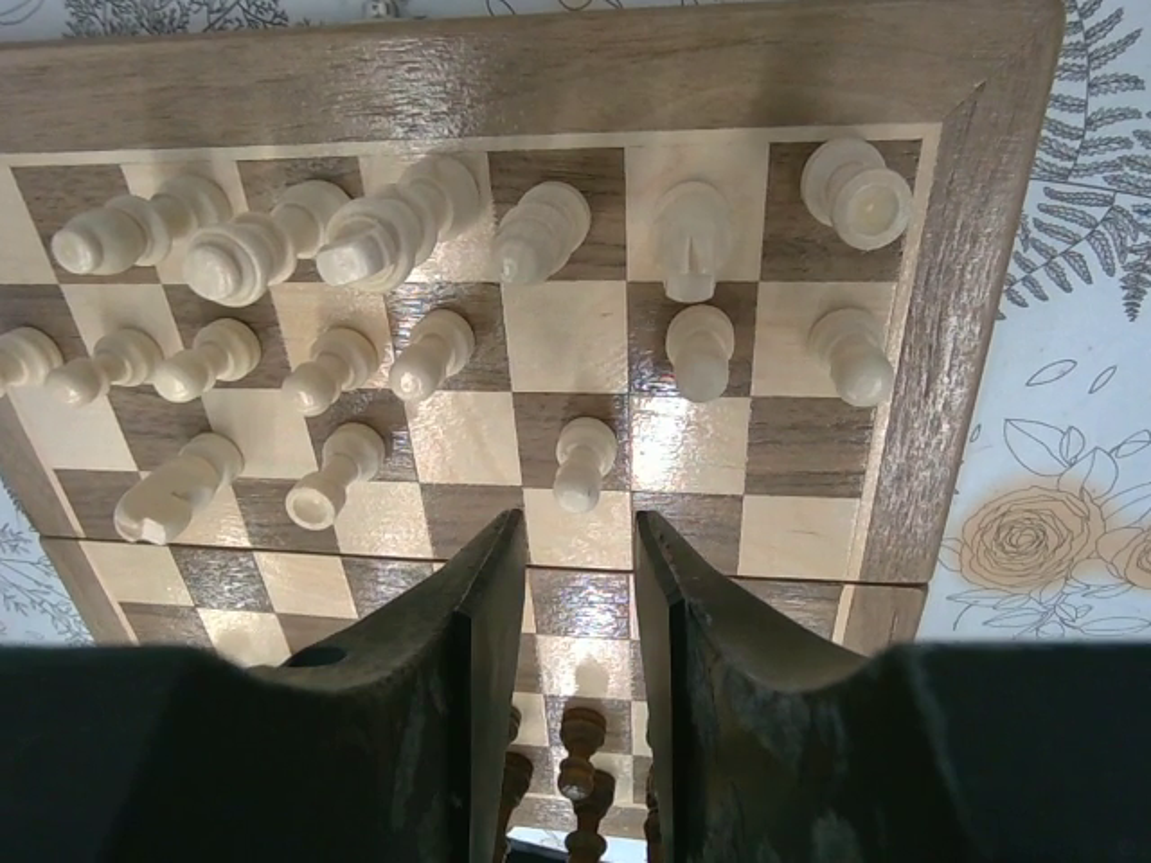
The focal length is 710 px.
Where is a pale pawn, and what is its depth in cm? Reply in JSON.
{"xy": [353, 453], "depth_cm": 19.0}
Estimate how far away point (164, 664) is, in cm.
3.3
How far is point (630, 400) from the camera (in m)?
0.182
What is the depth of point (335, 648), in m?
0.078
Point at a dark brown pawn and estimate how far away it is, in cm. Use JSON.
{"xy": [585, 727], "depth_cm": 24.2}
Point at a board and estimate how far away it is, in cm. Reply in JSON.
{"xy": [813, 498], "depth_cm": 19.0}
